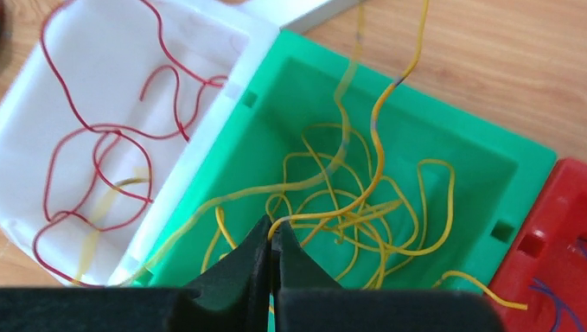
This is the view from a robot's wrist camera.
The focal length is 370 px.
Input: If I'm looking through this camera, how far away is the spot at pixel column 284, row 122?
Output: I'd say 7.6 in.
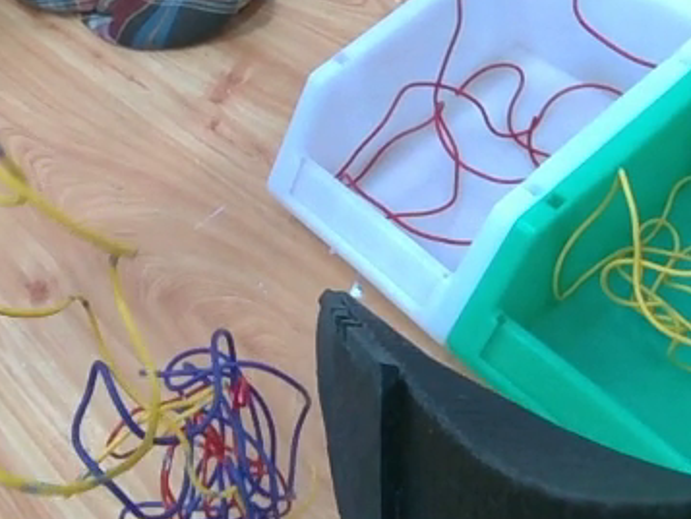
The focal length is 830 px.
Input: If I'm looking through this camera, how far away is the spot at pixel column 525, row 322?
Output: I'd say 15.2 in.
